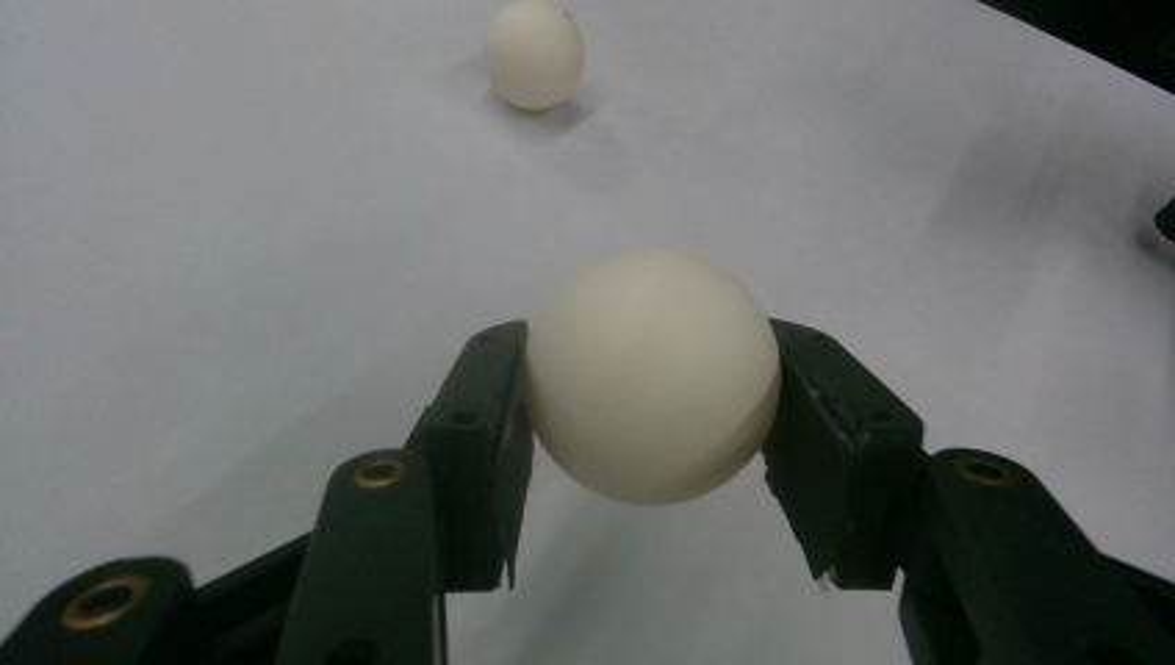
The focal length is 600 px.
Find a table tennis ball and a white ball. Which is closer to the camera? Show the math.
Table tennis ball: at (649, 344), depth: about 7.1 cm
White ball: at (536, 40), depth: about 21.6 cm
Depths: 7.1 < 21.6
Answer: table tennis ball
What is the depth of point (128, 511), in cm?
13.5
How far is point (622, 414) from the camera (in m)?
0.07
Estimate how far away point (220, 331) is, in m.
0.17
